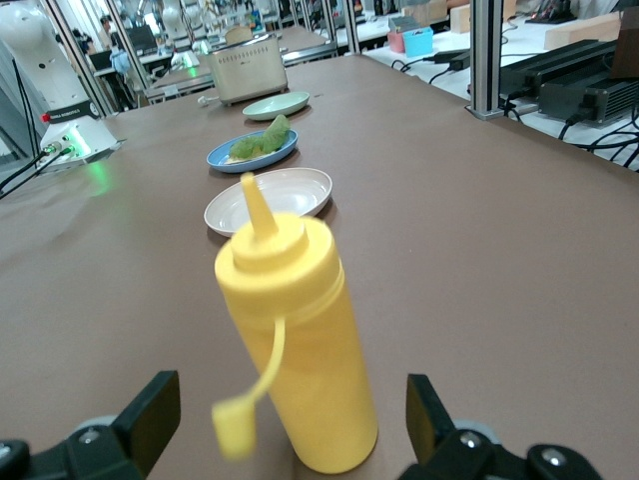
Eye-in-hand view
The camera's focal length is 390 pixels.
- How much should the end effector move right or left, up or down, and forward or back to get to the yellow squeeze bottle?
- left: 0.8 centimeters, up: 4.8 centimeters, forward: 0.4 centimeters
